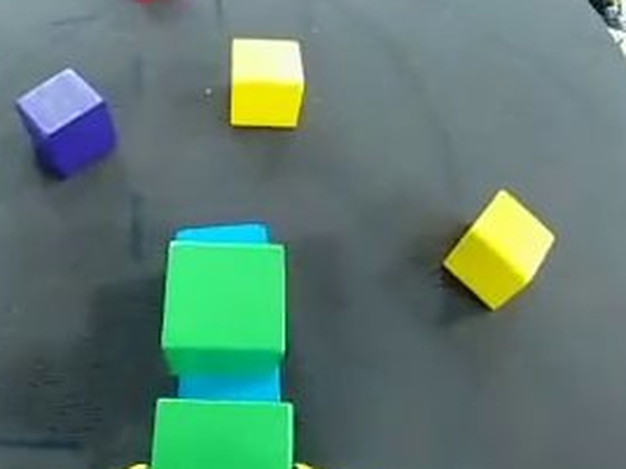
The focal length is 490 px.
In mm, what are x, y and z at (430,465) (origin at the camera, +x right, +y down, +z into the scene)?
(47, 84, 166)

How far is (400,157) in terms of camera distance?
0.233 meters

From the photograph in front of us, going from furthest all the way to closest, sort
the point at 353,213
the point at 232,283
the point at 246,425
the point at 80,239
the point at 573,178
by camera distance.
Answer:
the point at 573,178 > the point at 353,213 > the point at 80,239 > the point at 232,283 > the point at 246,425

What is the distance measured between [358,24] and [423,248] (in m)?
0.152

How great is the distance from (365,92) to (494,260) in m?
0.115

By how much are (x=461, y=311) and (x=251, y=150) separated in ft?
0.377

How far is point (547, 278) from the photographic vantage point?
21.6 centimetres

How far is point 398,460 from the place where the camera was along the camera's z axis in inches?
6.48

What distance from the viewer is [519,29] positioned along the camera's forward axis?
0.321 m

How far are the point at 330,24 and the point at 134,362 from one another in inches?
8.62

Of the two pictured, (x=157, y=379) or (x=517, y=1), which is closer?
(x=157, y=379)

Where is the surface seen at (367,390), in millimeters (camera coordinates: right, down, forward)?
(22, 57, 175)

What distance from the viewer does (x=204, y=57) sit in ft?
0.805

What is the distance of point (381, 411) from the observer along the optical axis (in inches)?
6.79

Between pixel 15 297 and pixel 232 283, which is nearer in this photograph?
pixel 232 283

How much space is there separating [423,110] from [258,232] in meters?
0.134

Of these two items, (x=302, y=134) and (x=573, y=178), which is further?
(x=573, y=178)

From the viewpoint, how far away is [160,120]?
21.9cm

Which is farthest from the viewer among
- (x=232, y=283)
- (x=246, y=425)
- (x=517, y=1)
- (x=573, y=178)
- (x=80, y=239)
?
(x=517, y=1)

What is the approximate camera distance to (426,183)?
22.8cm

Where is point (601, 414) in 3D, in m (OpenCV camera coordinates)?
(0.137, 0.076, 0.188)

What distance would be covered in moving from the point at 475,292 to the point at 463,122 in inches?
3.96

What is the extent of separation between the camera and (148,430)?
15.3cm
